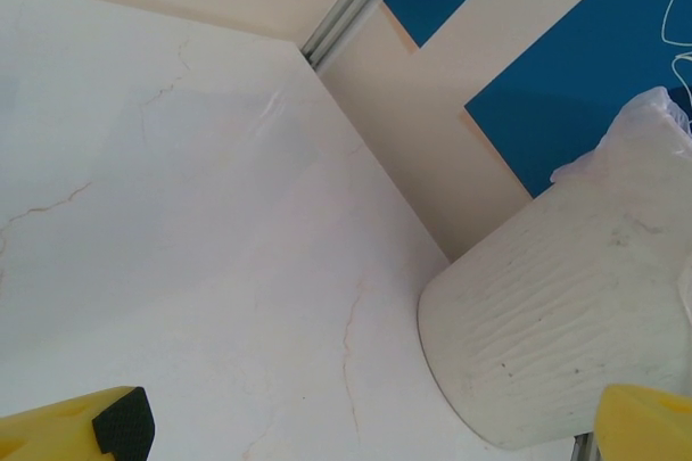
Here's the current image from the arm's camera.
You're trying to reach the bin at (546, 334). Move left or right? right
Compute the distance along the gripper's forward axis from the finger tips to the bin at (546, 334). about 248 mm
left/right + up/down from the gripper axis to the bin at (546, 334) 155 mm to the right, then 169 mm down
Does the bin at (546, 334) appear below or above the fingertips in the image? above
